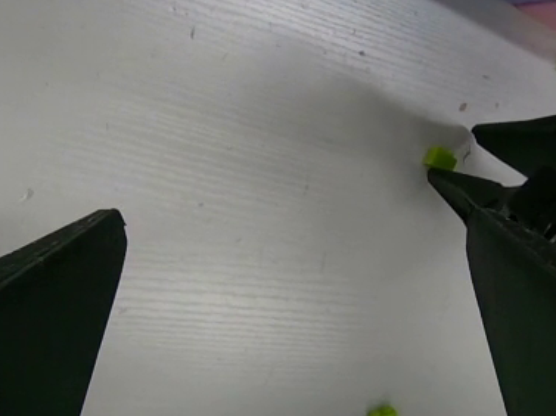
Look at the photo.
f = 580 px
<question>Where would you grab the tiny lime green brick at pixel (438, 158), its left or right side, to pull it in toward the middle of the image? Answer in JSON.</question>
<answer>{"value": "left"}</answer>
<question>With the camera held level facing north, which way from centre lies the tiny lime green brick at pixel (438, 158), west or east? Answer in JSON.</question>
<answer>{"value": "east"}</answer>
